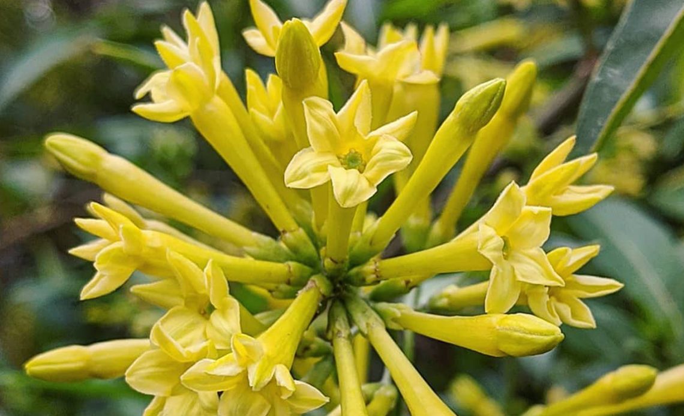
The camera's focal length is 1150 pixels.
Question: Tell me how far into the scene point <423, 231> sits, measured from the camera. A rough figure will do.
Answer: Depth: 4 inches.

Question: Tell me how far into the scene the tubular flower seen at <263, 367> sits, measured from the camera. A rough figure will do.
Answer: Depth: 3 inches.

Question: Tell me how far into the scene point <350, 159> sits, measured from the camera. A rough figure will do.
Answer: Depth: 3 inches.

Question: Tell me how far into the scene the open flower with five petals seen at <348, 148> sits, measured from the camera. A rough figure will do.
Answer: Depth: 3 inches.

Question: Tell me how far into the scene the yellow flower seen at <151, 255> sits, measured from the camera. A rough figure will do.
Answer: Depth: 3 inches.

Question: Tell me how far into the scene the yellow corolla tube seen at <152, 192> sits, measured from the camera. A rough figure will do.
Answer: Depth: 4 inches.

